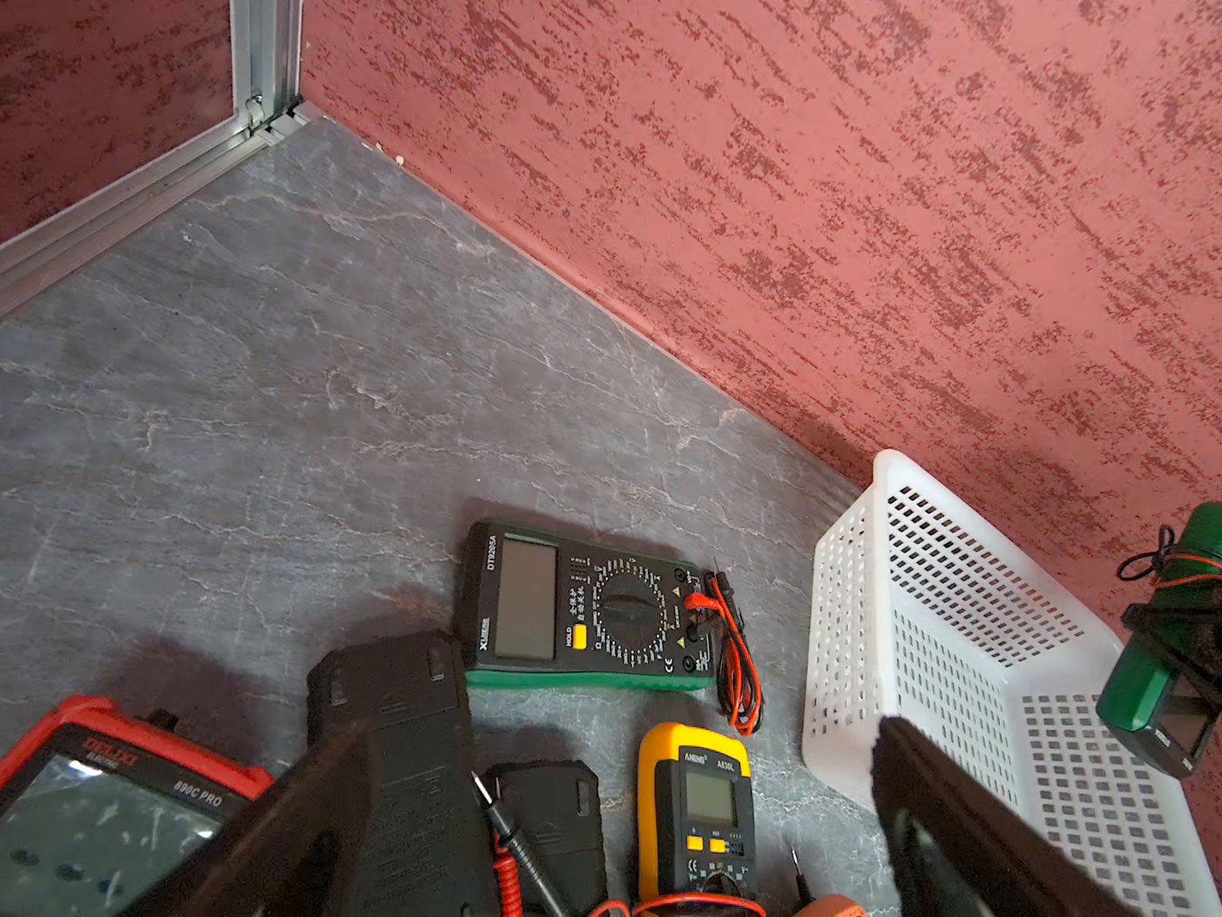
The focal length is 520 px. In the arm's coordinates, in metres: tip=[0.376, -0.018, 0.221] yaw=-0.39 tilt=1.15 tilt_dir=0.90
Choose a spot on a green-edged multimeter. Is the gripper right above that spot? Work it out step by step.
Green-edged multimeter: at (572, 613)
Where the gripper would land: (417, 793)
Offset right in the image ≈ 0.075 m
Offset up in the image ≈ 0.087 m
Image right, in the arm's axes = (cos(yaw), sin(yaw)) = (cos(-0.39), sin(-0.39)) = (0.925, -0.380)
Image up, in the arm's axes = (-sin(yaw), cos(yaw)) = (0.380, 0.925)
Move = offset right × image right + offset up × image up = 0.075 × (0.925, -0.380) + 0.087 × (0.380, 0.925) = (0.102, 0.052) m
Target = tip + move = (0.376, -0.018) + (0.102, 0.052) = (0.478, 0.034) m
Distance to move = √(0.102² + 0.052²) = 0.114 m
Lined up (within 0.02 m)? 0.114 ≥ 0.02, so no
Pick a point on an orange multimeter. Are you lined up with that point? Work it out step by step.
Orange multimeter: at (98, 804)
Where the gripper would land: (417, 793)
Offset right in the image ≈ -0.099 m
Offset up in the image ≈ -0.004 m
Image right, in the arm's axes = (cos(yaw), sin(yaw)) = (cos(-0.39), sin(-0.39)) = (0.925, -0.380)
Image up, in the arm's axes = (-sin(yaw), cos(yaw)) = (0.380, 0.925)
Move = offset right × image right + offset up × image up = -0.099 × (0.925, -0.380) + (-0.004) × (0.380, 0.925) = (-0.093, 0.034) m
Target = tip + move = (0.376, -0.018) + (-0.093, 0.034) = (0.283, 0.016) m
Distance to move = √((-0.093)² + 0.034²) = 0.099 m
Lined up (within 0.02 m)? 0.099 ≥ 0.02, so no
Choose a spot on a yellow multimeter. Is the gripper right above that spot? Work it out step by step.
Yellow multimeter: at (694, 778)
Where the gripper would land: (417, 793)
Offset right in the image ≈ 0.151 m
Offset up in the image ≈ 0.010 m
Image right, in the arm's axes = (cos(yaw), sin(yaw)) = (cos(-0.39), sin(-0.39)) = (0.925, -0.380)
Image up, in the arm's axes = (-sin(yaw), cos(yaw)) = (0.380, 0.925)
Move = offset right × image right + offset up × image up = 0.151 × (0.925, -0.380) + 0.010 × (0.380, 0.925) = (0.143, -0.048) m
Target = tip + move = (0.376, -0.018) + (0.143, -0.048) = (0.519, -0.066) m
Distance to move = √(0.143² + (-0.048)²) = 0.151 m
Lined up (within 0.02 m)? 0.151 ≥ 0.02, so no
